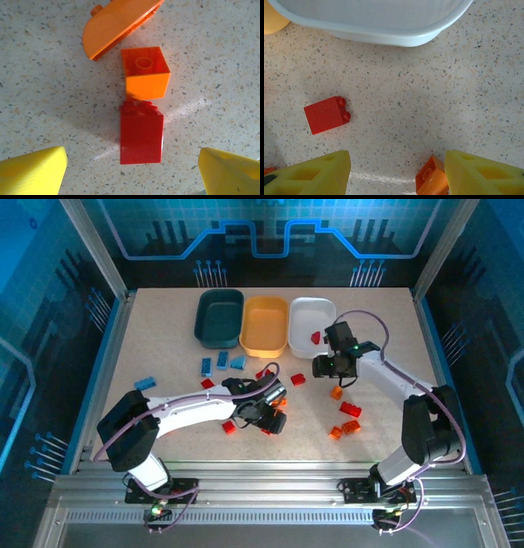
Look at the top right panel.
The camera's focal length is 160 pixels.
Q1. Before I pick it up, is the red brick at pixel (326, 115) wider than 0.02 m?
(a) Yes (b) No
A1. (a) Yes

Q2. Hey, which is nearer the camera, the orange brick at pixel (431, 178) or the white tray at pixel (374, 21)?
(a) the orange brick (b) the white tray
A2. (a) the orange brick

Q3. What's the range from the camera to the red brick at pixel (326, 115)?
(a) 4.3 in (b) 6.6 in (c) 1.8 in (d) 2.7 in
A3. (b) 6.6 in

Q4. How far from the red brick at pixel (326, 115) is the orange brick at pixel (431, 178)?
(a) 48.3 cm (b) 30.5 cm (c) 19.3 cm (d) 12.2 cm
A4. (d) 12.2 cm

